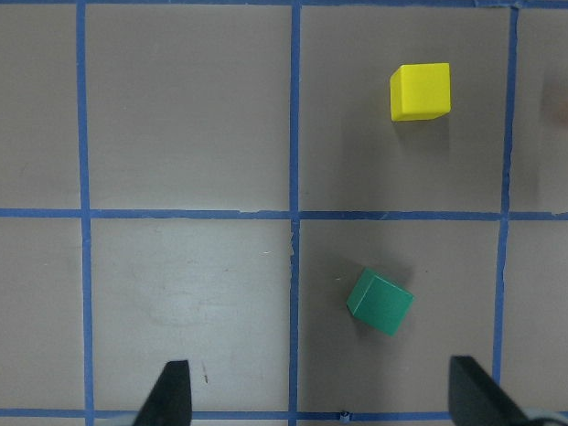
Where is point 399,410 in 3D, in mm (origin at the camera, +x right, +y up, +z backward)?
(137, -235, -502)

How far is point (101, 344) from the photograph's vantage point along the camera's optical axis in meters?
0.494

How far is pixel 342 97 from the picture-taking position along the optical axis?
478mm

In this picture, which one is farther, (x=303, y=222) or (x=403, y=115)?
(x=303, y=222)

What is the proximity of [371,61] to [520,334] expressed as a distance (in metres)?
0.361

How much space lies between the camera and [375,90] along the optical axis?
1.567 feet

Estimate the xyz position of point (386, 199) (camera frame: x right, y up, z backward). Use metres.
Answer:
(0.117, 0.015, -0.485)

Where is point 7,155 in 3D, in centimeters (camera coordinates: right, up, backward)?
(-31.3, 6.5, -47.9)

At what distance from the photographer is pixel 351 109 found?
1.570 ft

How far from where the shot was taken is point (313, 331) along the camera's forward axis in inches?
19.47

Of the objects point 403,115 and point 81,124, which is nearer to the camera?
point 403,115

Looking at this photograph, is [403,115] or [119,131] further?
[119,131]

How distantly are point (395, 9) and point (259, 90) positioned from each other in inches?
6.90

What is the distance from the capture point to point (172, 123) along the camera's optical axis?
478mm

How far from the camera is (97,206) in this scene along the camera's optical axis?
48.3 centimetres

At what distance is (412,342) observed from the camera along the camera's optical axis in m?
0.496

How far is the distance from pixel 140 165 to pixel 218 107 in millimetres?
110

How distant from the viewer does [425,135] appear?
0.481 meters

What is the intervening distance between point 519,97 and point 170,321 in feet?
1.556

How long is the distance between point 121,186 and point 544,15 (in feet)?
1.684

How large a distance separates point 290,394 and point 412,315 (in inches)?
6.70
